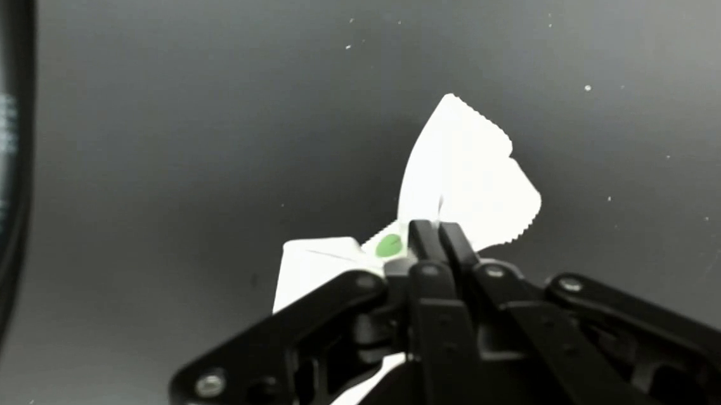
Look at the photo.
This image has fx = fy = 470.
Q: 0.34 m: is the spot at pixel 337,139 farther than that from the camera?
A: No.
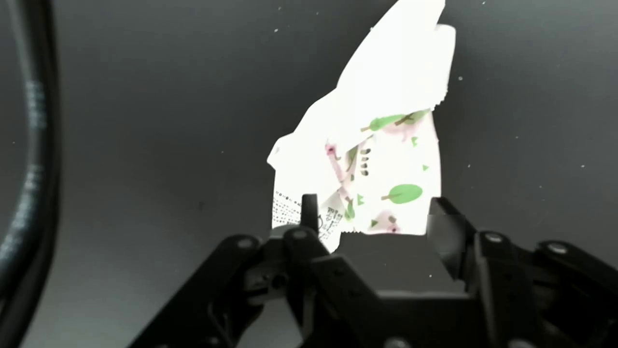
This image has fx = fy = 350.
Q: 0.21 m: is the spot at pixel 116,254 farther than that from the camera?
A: Yes.
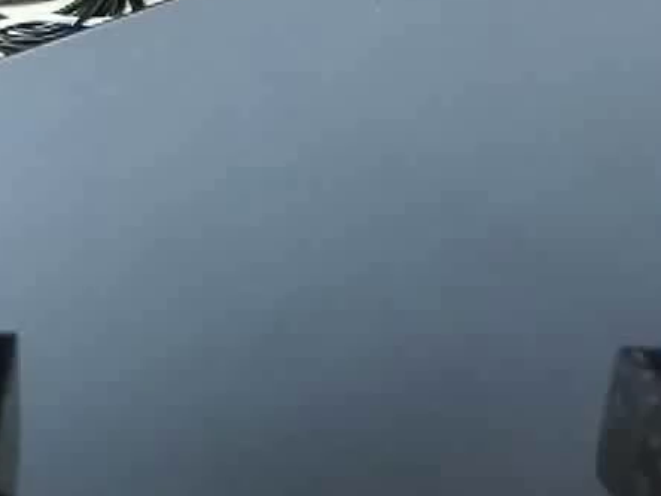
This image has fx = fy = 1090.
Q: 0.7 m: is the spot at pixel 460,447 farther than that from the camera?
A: No.
